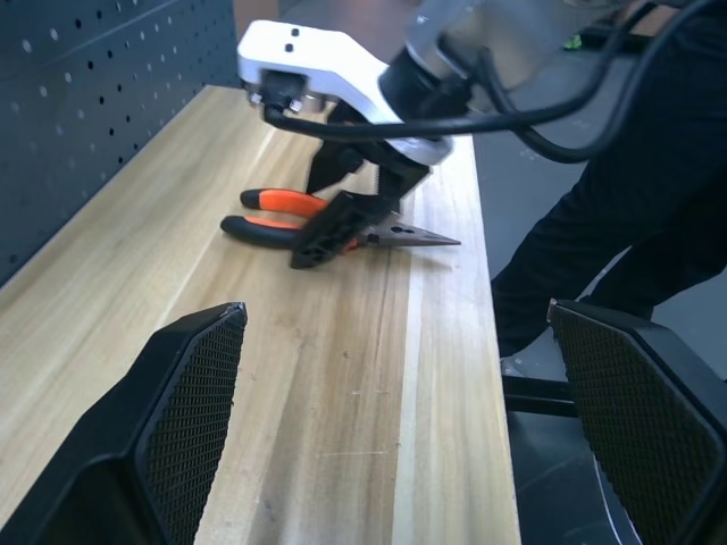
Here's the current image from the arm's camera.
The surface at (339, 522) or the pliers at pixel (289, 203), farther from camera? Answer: The pliers at pixel (289, 203)
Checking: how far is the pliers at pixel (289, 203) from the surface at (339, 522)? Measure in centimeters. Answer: 21.3 centimeters
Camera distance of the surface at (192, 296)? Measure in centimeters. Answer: 25.8 centimeters
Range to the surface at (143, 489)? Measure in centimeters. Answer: 5.8 centimeters
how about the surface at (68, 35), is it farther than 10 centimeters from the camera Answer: Yes
